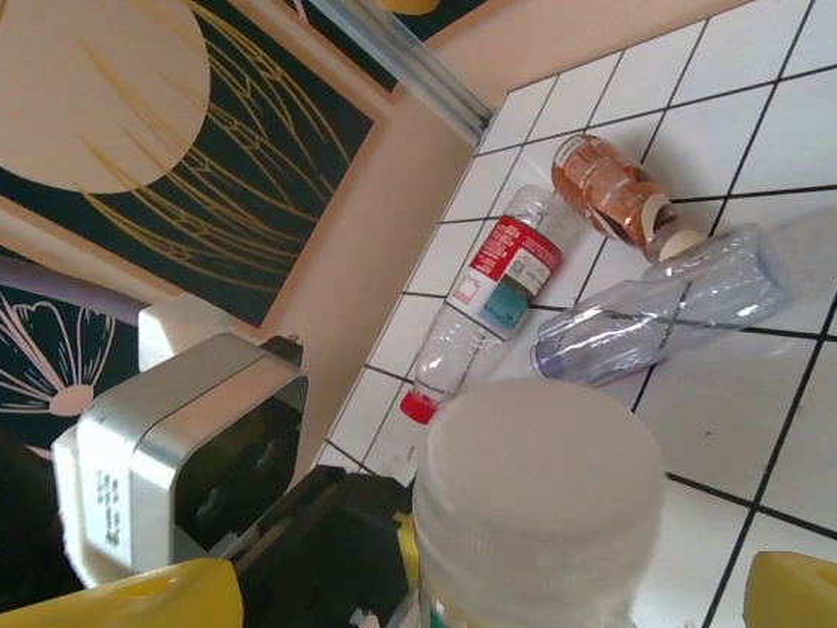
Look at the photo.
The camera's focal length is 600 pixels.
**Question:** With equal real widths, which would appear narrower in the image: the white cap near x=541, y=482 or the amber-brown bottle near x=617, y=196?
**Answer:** The amber-brown bottle.

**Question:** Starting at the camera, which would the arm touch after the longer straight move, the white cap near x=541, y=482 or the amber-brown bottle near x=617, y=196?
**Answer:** The amber-brown bottle.

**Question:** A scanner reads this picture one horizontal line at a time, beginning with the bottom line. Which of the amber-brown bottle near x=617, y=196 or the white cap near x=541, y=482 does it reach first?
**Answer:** The white cap.

